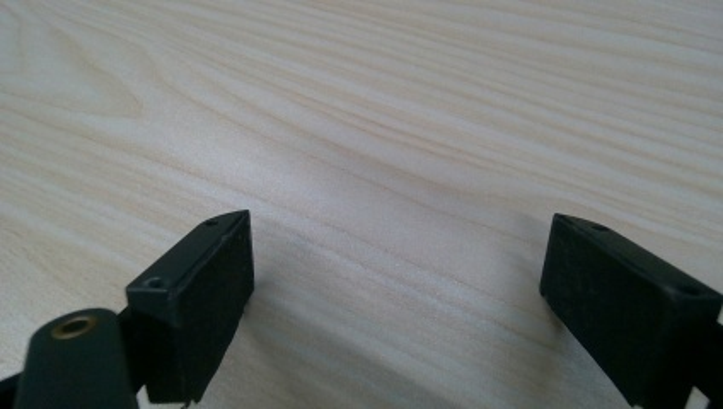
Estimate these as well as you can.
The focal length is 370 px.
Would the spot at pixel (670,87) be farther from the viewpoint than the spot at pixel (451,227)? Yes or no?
yes
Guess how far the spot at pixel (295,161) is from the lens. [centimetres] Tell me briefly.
Its depth is about 12.5 cm.
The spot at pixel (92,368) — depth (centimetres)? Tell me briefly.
Maybe 4.7 cm.
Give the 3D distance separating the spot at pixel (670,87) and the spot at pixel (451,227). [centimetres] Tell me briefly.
Somewhere around 10.6 cm.
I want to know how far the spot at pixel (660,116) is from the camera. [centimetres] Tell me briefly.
Approximately 13.2 cm.
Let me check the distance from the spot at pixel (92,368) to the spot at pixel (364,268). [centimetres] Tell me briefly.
Just about 7.0 cm.
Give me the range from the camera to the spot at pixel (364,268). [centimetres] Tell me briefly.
It's 10.8 cm away.
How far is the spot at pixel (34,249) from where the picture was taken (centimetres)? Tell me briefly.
Somewhere near 11.0 cm.
